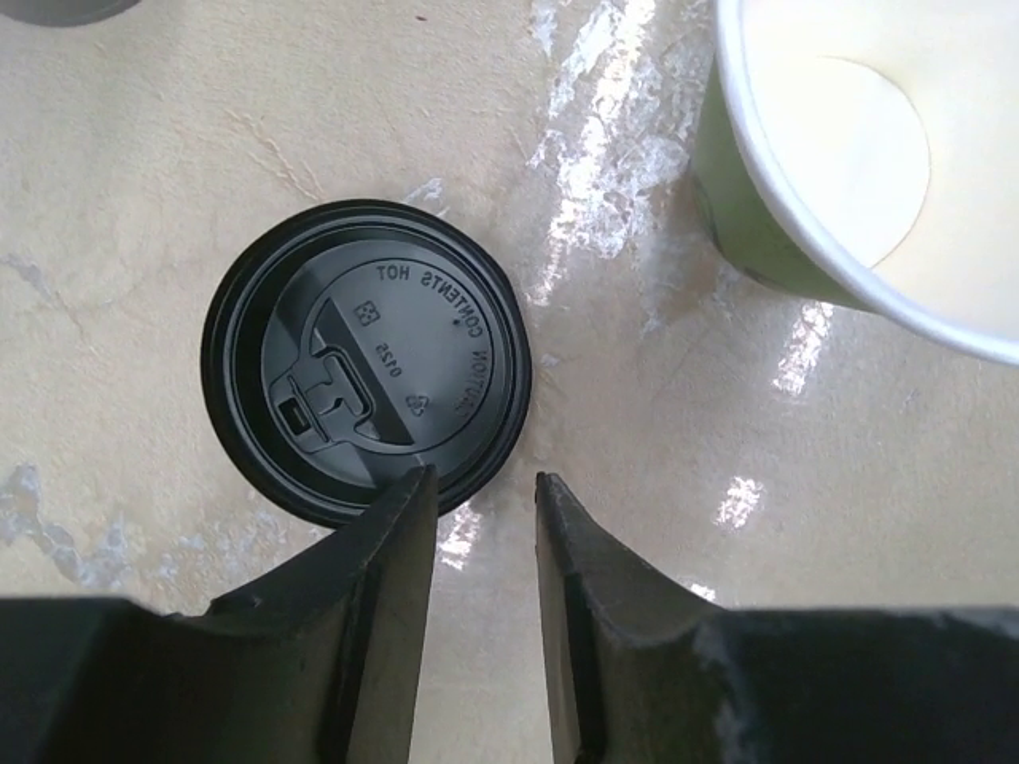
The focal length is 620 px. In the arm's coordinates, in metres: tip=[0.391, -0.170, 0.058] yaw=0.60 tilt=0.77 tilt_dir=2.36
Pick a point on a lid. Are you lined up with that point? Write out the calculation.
Lid: pixel (366, 354)
Where the gripper would land, going straight down: (513, 458)
Offset right in the picture ≈ -0.043 m
Offset up in the picture ≈ 0.031 m
Picture right, in the arm's axes = (cos(yaw), sin(yaw)) = (cos(0.60), sin(0.60)) = (0.825, 0.565)
Picture up, in the arm's axes = (-sin(yaw), cos(yaw)) = (-0.565, 0.825)
Move = offset right × picture right + offset up × picture up = -0.043 × (0.825, 0.565) + 0.031 × (-0.565, 0.825) = (-0.053, 0.001) m
Goal = tip + move = (0.391, -0.170) + (-0.053, 0.001) = (0.338, -0.169) m
Length of the move = √((-0.053)² + 0.001²) = 0.053 m
Lined up (within 0.02 m)? 0.053 ≥ 0.02, so no
